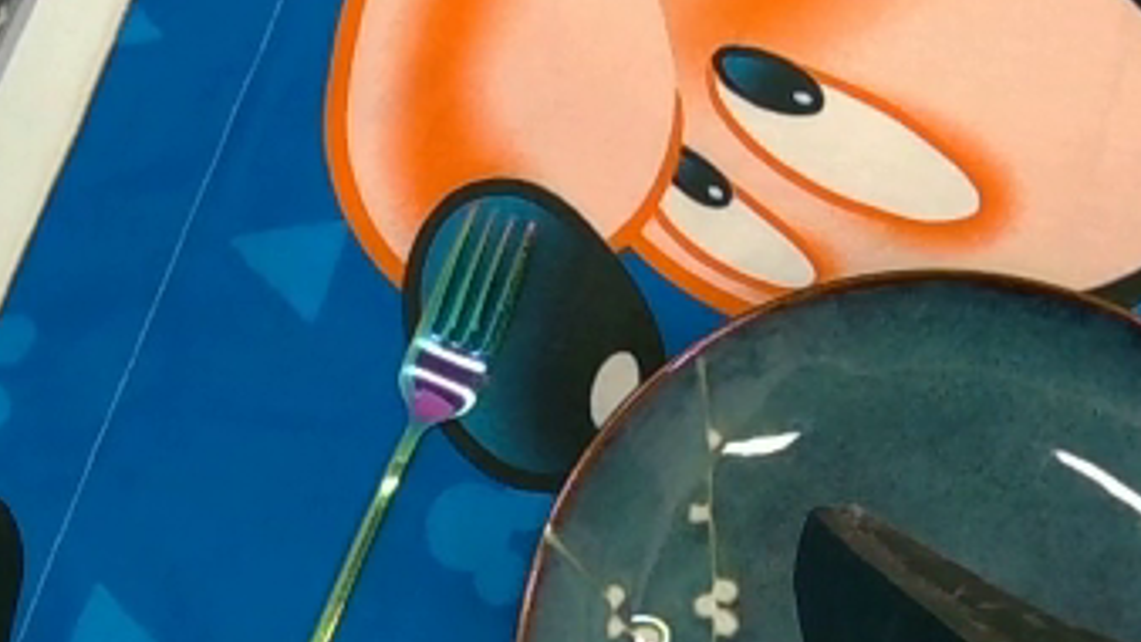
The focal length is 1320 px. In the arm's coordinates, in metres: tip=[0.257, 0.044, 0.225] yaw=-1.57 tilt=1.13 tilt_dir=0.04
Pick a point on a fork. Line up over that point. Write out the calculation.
Fork: at (447, 366)
Spot straight below the gripper: (493, 628)
Error right in the picture ≈ -0.013 m
Error up in the picture ≈ 0.071 m
Picture right, in the arm's axes = (cos(yaw), sin(yaw)) = (cos(-1.57), sin(-1.57)) = (0.001, -1.000)
Picture up, in the arm's axes = (-sin(yaw), cos(yaw)) = (1.000, 0.001)
Move = error right × picture right + error up × picture up = -0.013 × (0.001, -1.000) + 0.071 × (1.000, 0.001) = (0.071, 0.013) m
New position = tip + move = (0.257, 0.044) + (0.071, 0.013) = (0.328, 0.057) m
Length of the move = √(0.071² + 0.013²) = 0.072 m
Lined up before moving (within 0.02 m)? 0.072 ≥ 0.02, so no
